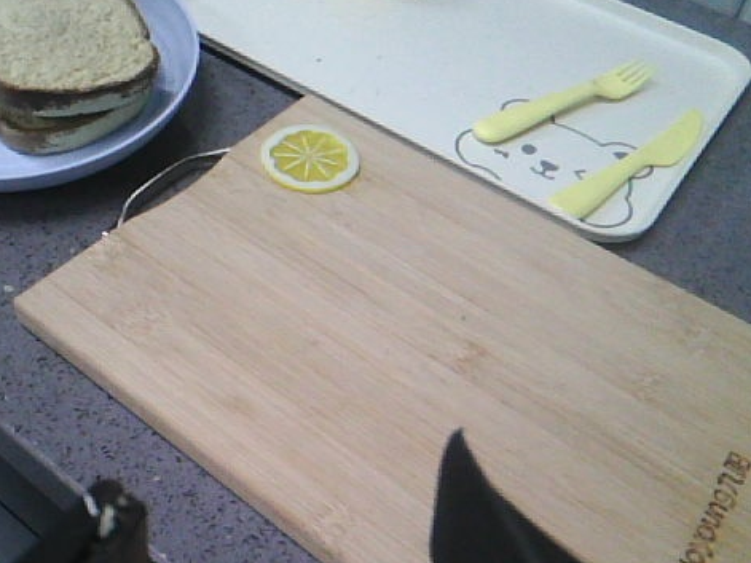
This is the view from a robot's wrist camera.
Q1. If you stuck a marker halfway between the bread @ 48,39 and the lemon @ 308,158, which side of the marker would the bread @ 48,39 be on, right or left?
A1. left

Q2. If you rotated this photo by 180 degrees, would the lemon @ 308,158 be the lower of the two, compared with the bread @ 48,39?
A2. no

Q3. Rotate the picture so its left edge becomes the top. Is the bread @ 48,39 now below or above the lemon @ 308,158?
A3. above

